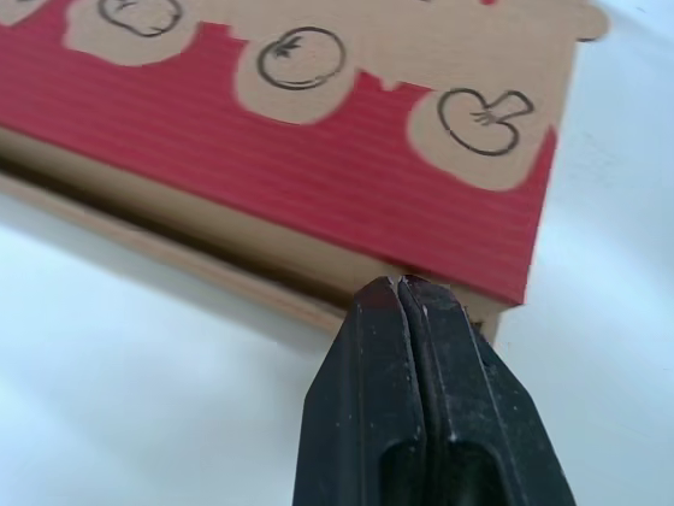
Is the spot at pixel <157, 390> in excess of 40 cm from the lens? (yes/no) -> no
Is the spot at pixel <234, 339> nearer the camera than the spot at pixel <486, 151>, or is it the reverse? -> spot at pixel <486, 151>
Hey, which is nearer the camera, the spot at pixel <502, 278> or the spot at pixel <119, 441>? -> spot at pixel <502, 278>
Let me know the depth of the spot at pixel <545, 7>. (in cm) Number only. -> 12.9
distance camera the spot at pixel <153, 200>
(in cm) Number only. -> 11.6
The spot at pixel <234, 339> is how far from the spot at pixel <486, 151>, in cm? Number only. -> 9.4
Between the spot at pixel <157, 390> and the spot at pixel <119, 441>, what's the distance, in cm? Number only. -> 1.6
